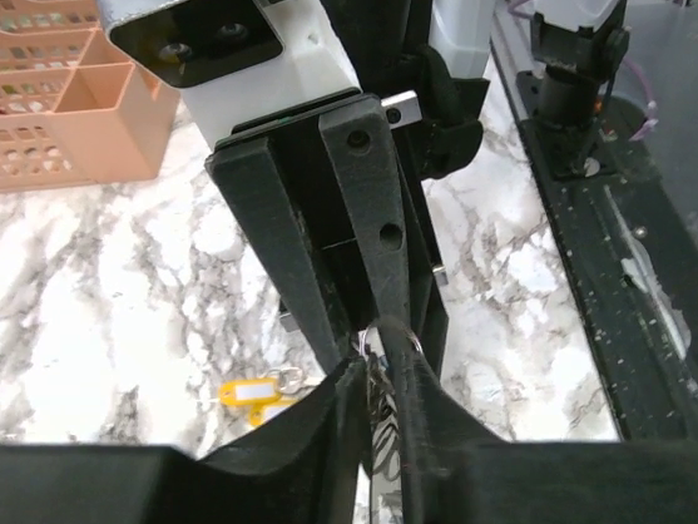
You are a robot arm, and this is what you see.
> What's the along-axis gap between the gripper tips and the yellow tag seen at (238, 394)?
Approx. 11 centimetres.
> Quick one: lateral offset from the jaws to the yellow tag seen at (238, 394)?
12 centimetres to the left, roughly.
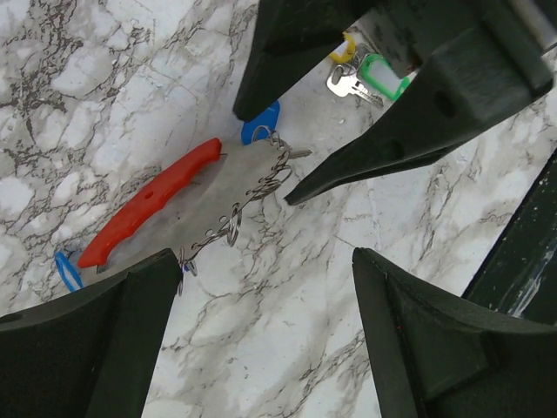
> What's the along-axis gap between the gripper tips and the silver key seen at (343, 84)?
Approx. 16 centimetres.
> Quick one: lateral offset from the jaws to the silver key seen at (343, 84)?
6 centimetres to the right, roughly.
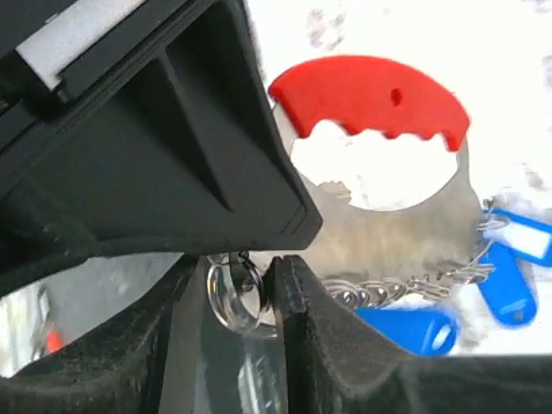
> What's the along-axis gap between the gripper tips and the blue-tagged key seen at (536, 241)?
Approx. 7 centimetres.
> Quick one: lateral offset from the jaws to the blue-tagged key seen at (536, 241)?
14 centimetres to the right, roughly.
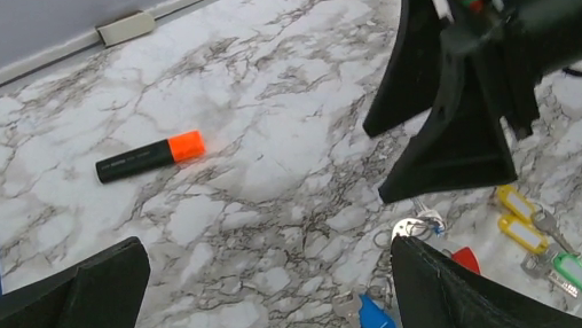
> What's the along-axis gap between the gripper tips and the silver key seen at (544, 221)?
Approx. 17 centimetres.
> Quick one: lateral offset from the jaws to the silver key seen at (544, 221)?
26 centimetres to the right, roughly.
